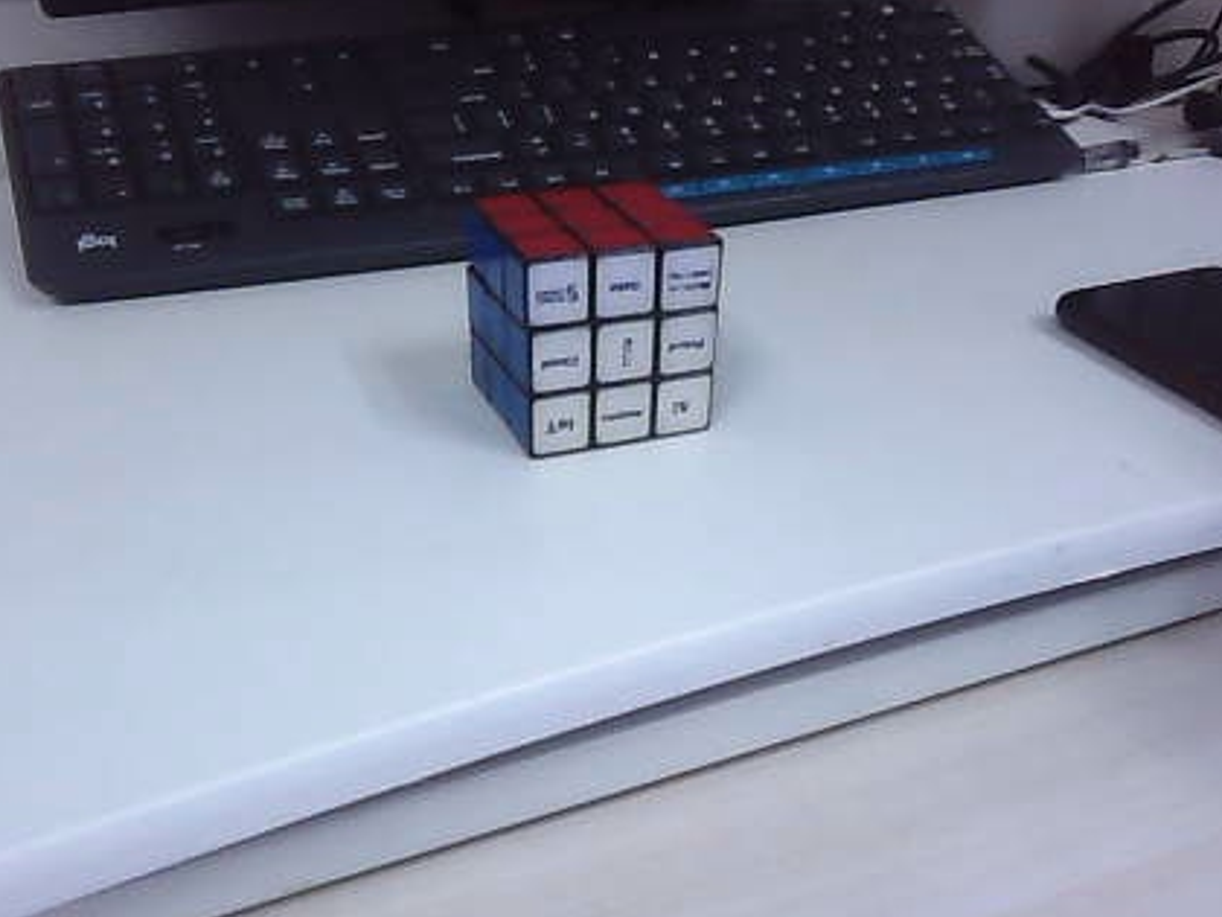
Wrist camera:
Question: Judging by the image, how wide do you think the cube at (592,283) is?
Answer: about 0.074 meters

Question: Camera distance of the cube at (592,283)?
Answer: about 0.355 meters

